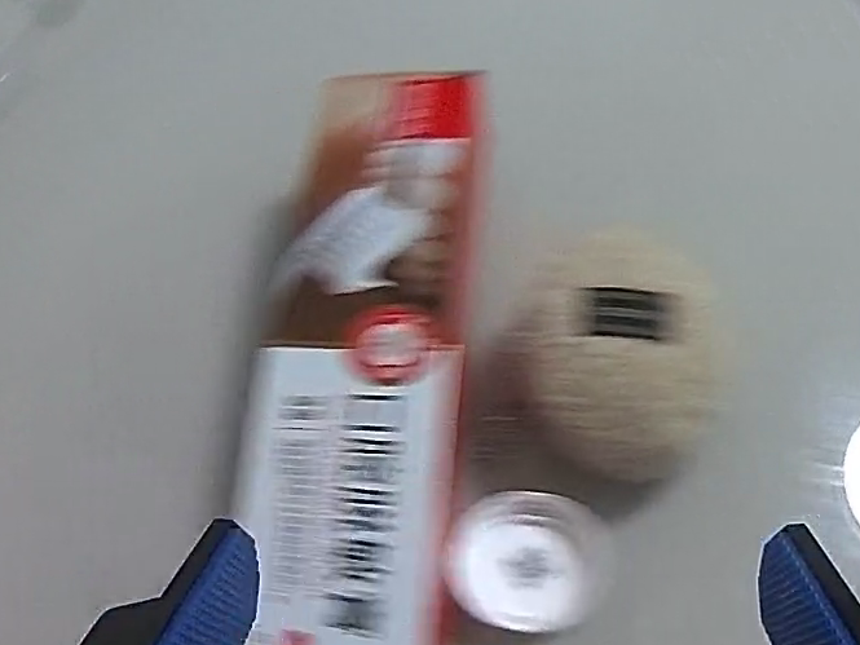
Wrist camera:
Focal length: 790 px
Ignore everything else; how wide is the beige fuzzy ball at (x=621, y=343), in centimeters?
Approximately 6.1 centimeters.
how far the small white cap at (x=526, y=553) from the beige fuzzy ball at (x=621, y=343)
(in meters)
About 0.066 meters, straight-line.
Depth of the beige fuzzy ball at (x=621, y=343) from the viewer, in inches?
Approximately 8.4 inches.
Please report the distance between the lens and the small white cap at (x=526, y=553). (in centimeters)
22.2 centimeters from the camera.
